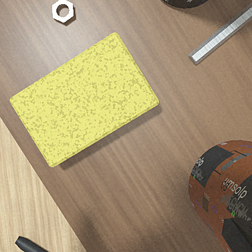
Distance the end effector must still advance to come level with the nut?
I'd say 16.8 centimeters.
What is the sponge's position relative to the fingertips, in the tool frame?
0.7 centimeters to the left, 1.1 centimeters up and 12.1 centimeters forward to reach the sponge.
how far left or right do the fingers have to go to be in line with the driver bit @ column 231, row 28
Estimate: 10.2 centimeters to the right.
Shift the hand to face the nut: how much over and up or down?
Shift 2.6 centimeters to the left and 7.5 centimeters up.
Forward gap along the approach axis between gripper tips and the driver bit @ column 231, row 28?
15.0 centimeters along the approach axis.
